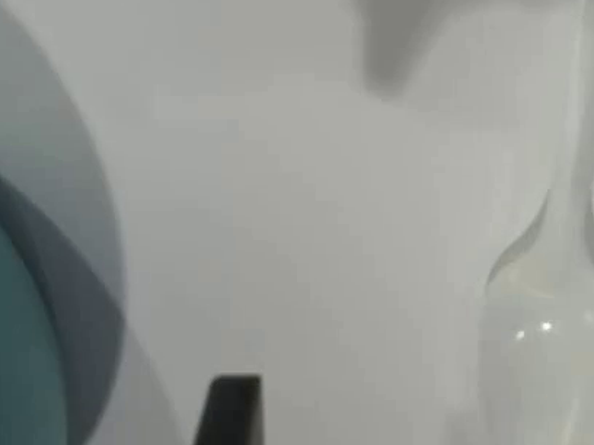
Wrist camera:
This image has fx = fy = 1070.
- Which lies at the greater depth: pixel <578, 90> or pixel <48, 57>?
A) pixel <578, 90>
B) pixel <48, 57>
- B
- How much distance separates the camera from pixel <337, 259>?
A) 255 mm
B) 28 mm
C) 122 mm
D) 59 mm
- A
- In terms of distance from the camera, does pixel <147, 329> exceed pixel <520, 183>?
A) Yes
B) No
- A
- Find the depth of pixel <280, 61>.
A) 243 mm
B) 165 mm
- A
